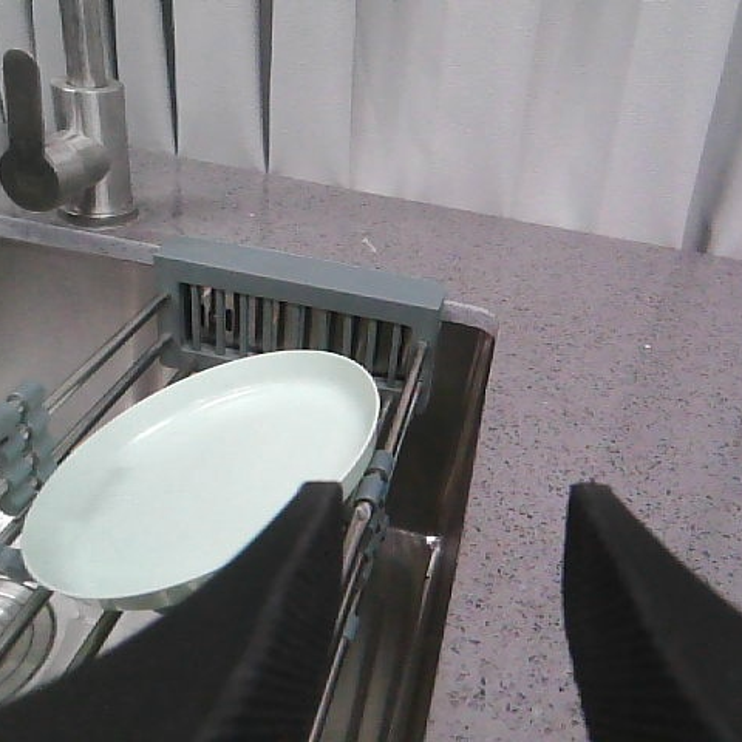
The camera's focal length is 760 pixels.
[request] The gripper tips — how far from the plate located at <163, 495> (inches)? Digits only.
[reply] 13.0
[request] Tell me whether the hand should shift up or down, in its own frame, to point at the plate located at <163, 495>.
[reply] down
